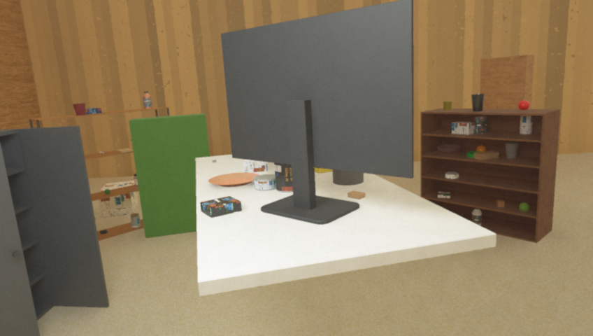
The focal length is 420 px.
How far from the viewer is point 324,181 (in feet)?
4.477

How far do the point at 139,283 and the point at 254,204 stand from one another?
145.4cm

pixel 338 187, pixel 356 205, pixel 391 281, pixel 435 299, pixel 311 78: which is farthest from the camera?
pixel 391 281

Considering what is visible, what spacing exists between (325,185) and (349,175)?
8.3 centimetres

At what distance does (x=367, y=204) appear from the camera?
3.604 ft

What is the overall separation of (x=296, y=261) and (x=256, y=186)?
54.8cm

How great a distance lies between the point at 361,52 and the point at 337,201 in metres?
0.397

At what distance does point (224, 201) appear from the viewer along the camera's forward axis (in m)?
1.100

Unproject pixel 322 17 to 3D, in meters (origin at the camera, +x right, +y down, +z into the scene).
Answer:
(0.057, -0.337, 0.942)

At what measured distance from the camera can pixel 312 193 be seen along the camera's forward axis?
3.430ft

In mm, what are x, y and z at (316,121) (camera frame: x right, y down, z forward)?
(48, -112, 1010)

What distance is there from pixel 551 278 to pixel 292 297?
1.283 m

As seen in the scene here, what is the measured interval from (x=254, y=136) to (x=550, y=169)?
213.2cm

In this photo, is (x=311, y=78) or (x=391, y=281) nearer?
(x=311, y=78)

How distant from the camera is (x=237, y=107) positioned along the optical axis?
1187 millimetres

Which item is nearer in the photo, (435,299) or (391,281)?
(435,299)

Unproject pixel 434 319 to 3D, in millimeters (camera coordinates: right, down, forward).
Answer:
(589, 646, 1789)

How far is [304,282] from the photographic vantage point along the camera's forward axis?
2.186 meters

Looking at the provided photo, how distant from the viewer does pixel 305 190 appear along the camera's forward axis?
104.0cm

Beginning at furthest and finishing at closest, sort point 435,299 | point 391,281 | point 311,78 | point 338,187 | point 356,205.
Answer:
point 391,281 → point 435,299 → point 338,187 → point 356,205 → point 311,78

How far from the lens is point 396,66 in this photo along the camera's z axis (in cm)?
84.9

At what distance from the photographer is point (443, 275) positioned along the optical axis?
216.9 cm

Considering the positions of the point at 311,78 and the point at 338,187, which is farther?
the point at 338,187
